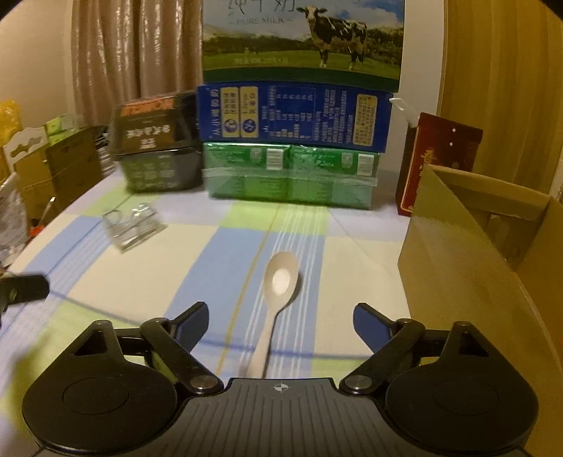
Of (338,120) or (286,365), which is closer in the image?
(286,365)

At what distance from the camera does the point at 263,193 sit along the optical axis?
0.396 meters

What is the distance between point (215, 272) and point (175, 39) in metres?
1.372

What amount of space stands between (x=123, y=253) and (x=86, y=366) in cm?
29.7

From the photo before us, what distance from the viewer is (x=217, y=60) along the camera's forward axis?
0.290 meters

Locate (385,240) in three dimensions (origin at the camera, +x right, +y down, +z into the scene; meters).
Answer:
(0.139, -0.004, 0.330)

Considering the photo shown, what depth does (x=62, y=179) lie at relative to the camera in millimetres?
788

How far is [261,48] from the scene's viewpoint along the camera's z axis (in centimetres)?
27.3

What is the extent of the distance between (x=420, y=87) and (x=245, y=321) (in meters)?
0.666

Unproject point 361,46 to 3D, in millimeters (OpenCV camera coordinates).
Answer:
(101, -245, 250)

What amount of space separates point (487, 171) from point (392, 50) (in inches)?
17.98

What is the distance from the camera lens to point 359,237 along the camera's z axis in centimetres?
33.5

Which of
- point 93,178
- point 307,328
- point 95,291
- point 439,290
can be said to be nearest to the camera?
point 439,290

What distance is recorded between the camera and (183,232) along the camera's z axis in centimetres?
33.9

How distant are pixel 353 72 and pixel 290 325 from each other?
12.06 inches

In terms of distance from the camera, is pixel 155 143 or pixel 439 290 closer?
pixel 439 290

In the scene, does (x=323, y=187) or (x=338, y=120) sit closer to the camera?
(x=338, y=120)

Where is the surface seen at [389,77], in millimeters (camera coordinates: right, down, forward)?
(139, -212, 268)

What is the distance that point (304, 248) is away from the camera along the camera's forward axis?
0.316 m

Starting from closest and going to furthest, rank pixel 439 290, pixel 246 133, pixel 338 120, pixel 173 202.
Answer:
1. pixel 439 290
2. pixel 338 120
3. pixel 246 133
4. pixel 173 202

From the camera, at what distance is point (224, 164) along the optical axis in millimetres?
373

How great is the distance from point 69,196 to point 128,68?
77.7 cm

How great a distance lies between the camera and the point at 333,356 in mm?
203
